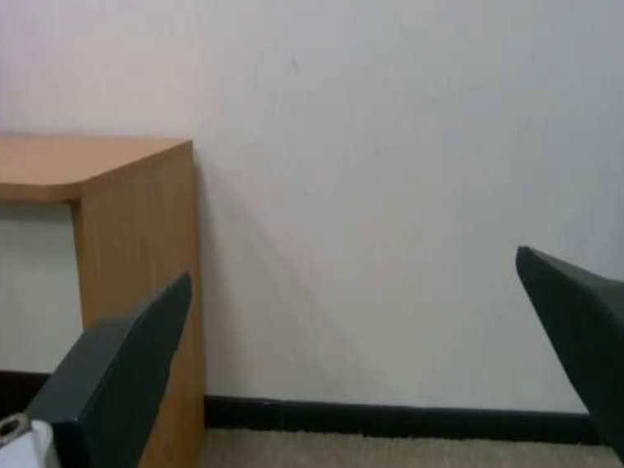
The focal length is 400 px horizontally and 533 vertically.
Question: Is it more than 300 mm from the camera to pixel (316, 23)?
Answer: Yes

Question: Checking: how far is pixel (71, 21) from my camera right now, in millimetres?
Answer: Approx. 685 mm

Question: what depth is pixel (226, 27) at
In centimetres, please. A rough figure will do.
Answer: Approx. 67 cm

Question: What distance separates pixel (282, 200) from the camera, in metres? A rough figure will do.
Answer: Approx. 0.72 m

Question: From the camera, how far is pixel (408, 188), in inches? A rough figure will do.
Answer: Approx. 28 in

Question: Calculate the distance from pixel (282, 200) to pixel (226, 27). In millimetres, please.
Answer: Approx. 236 mm

